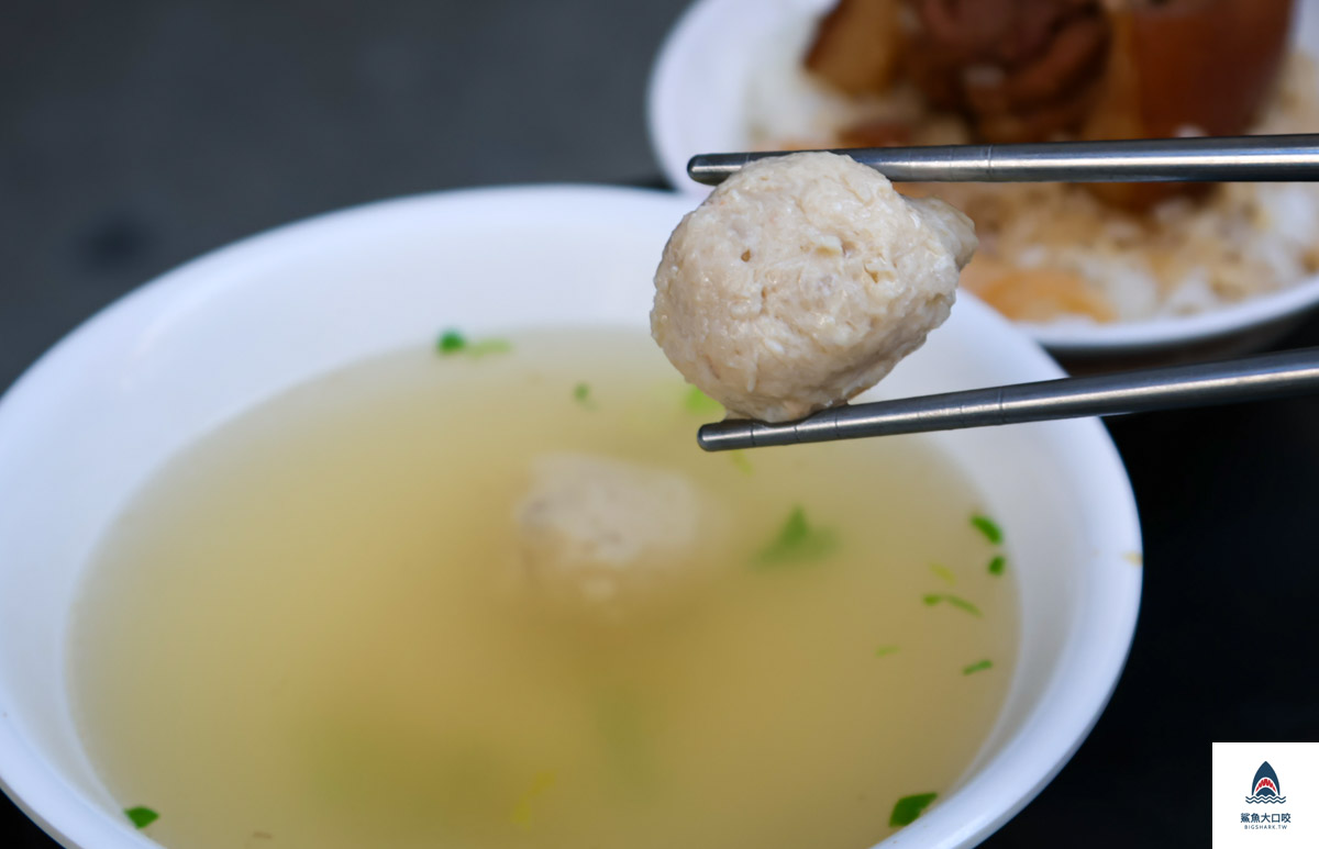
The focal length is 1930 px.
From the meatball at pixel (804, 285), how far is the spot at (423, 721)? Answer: About 9.6 centimetres.
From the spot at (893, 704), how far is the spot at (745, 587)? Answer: About 3.8 centimetres.
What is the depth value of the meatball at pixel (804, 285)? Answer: About 23.4 centimetres.
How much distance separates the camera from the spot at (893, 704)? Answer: About 27.6 centimetres.
